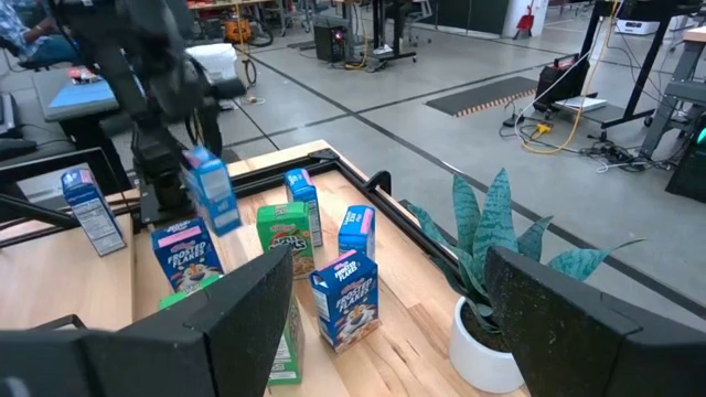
How much distance separates the camera from the box at (210,190) (meters)? Roughly is fine. Leave out the unit.
0.50

Depth-wise, the spot at (631,245) or the spot at (107,243): which comes first?
spot at (107,243)

Where along the depth axis is the spot at (330,276), counting from the camera (meters)? Roughly is fine. Leave out the unit.
0.41

